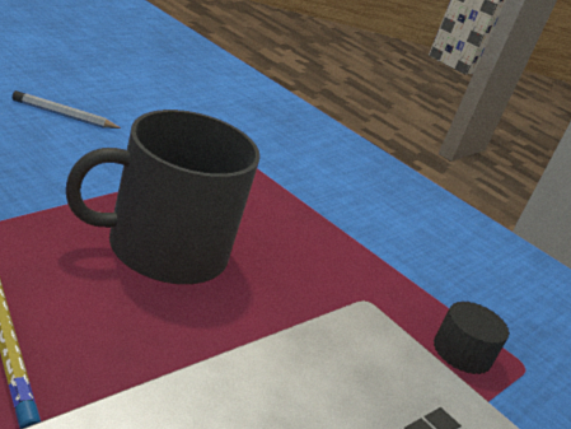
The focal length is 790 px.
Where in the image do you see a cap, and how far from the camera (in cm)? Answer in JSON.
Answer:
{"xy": [471, 337], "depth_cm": 52.2}

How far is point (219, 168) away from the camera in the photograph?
1.849 ft

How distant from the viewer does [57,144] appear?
0.63 metres

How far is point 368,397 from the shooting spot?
1.533 feet

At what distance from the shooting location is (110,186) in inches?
23.68

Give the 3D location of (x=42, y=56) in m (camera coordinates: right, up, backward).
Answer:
(-0.239, 0.155, -0.763)

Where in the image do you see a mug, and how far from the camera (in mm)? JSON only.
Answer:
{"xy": [172, 201], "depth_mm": 489}

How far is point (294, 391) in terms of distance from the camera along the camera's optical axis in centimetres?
45.3

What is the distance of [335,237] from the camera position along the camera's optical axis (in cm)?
63.2

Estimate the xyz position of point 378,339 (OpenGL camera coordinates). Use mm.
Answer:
(59, -80, -517)

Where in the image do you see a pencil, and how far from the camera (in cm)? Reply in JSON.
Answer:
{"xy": [62, 110], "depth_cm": 66.8}

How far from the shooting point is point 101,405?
1.317 feet

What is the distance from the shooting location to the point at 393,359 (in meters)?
0.50

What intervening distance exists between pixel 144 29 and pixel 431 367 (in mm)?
557
